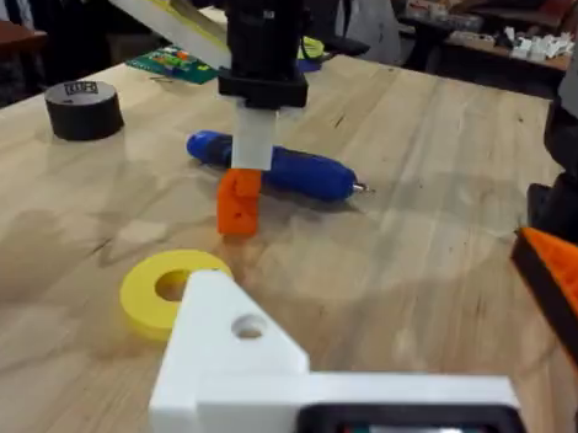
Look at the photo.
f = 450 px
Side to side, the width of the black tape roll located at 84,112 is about 79 mm.
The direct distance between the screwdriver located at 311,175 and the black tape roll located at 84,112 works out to 296 mm.
